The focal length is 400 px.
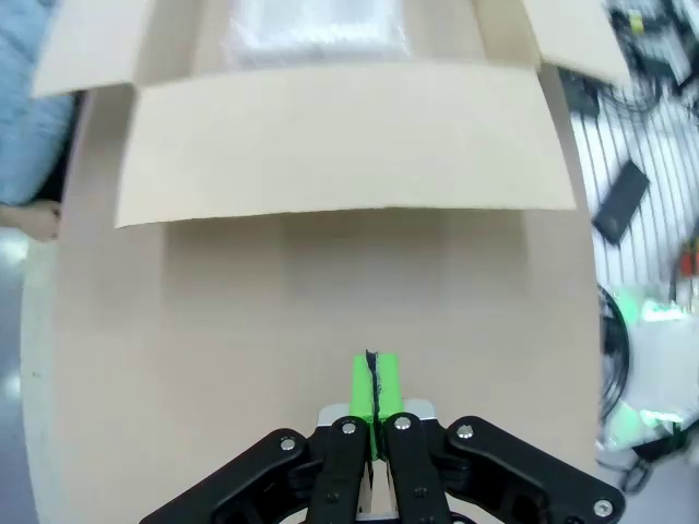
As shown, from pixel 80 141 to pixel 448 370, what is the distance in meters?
0.491

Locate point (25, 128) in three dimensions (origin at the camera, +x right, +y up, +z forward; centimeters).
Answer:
(-47.3, 20.4, 41.3)

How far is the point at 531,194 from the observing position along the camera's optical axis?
0.822 feet

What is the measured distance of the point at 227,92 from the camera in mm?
281

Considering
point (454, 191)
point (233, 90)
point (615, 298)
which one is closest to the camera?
point (454, 191)

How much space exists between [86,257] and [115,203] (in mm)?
67

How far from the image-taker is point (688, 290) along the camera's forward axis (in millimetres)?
437

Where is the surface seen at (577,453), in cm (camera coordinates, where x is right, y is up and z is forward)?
(23.2, -18.9, 32.3)

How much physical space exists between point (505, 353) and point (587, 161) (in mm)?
389

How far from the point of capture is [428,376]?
0.342 m

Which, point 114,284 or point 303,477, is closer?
point 303,477

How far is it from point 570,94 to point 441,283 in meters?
0.442

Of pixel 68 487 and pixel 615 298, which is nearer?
pixel 68 487

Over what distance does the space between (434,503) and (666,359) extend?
49.0 cm

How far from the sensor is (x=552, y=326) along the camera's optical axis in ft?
1.137

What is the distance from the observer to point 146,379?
34.6cm

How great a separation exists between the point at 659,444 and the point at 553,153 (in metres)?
0.536

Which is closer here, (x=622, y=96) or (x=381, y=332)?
(x=381, y=332)

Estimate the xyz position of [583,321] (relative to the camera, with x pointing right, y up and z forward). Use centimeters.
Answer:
(23.7, -5.4, 34.7)

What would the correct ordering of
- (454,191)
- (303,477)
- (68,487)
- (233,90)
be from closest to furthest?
(303,477), (454,191), (233,90), (68,487)

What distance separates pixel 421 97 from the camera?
0.275m

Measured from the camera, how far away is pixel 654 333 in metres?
0.412

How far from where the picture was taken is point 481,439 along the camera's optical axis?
95 mm
